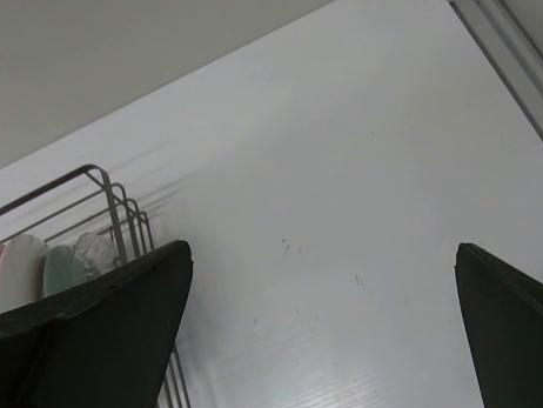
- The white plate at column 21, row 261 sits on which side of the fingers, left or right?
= left
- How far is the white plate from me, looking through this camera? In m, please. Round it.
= 0.39
